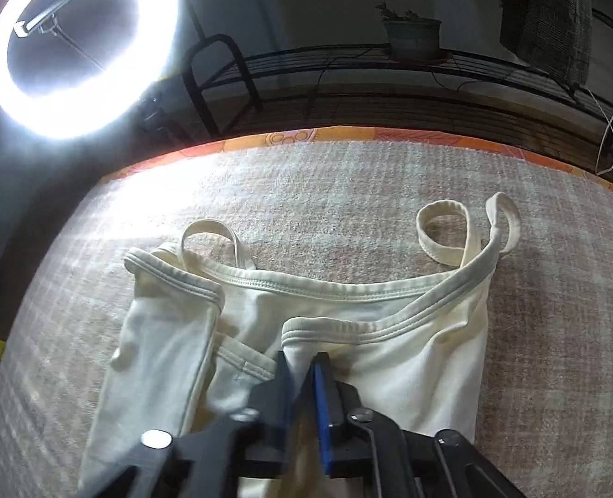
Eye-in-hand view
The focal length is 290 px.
Give me the range from the camera to the cream garment seen at <409, 361>.
(A) 5.4 centimeters
(B) 10.9 centimeters
(C) 22.0 centimeters
(D) 44.4 centimeters
B
Give me the range from the camera to the surface at <490, 158>.
(A) 9.7 centimeters
(B) 37.4 centimeters
(C) 19.1 centimeters
C
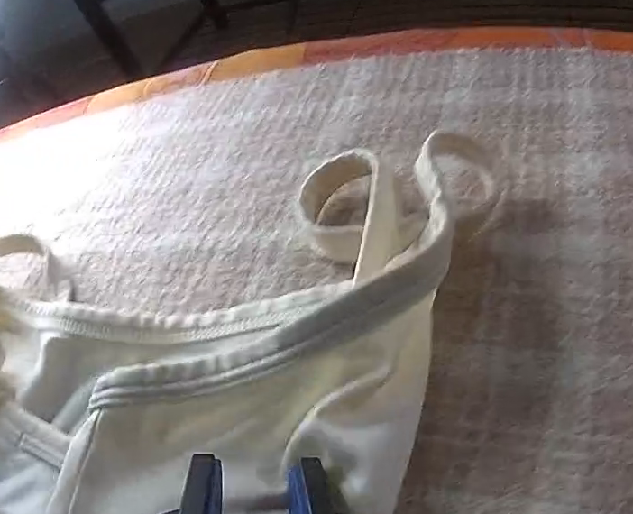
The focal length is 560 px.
Give me the range from the camera to the surface at <66, 332>.
(A) 16.8 centimeters
(B) 26.0 centimeters
A
Give me the range from the camera to the surface at <514, 323>.
(A) 13.7 centimeters
(B) 22.7 centimeters
A
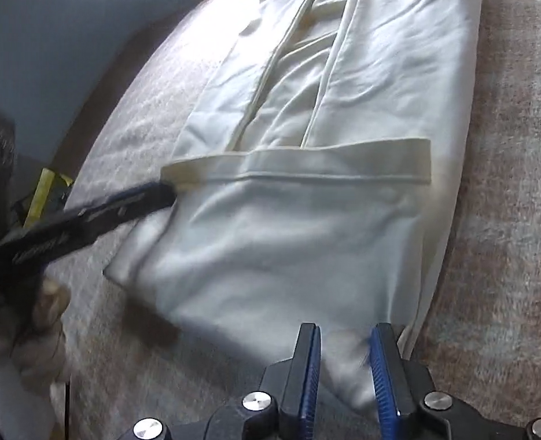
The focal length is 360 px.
Give me the range from the camera to the surface at <183, 187>.
(A) 10.6 centimeters
(B) 22.3 centimeters
B
Give me the range from the camera to the surface at <88, 271>.
(A) 6.3 centimeters
(B) 29.1 centimeters
(C) 13.5 centimeters
B
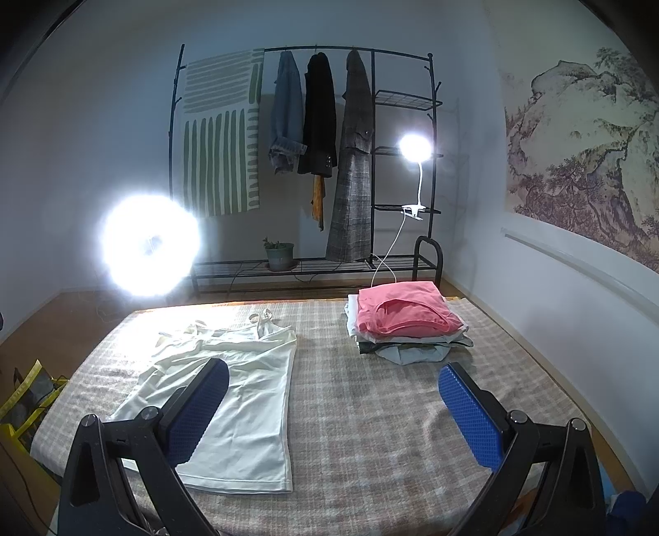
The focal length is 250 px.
Give me the range from the camera to the surface at <248, 193>.
(A) 219.9 centimeters
(B) 115.5 centimeters
B
Give me the range from the camera to the bed seen at <371, 396>.
(A) 41.9 centimeters
(B) 22.2 centimeters
A
